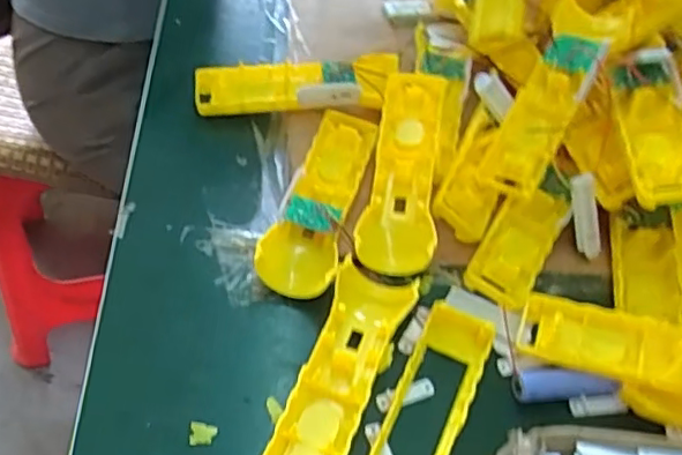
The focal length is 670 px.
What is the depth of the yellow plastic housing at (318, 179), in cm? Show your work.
Edges: (344, 113), (283, 296)
True size ≈ 13.7 cm
Size in pixels = sqrt((344 - 283)^2 + (296 - 113)^2) = 193 px
Distance from the camera = focal length * true size / size in pixels = 670 * 13.7 / 193 = 47.6 cm
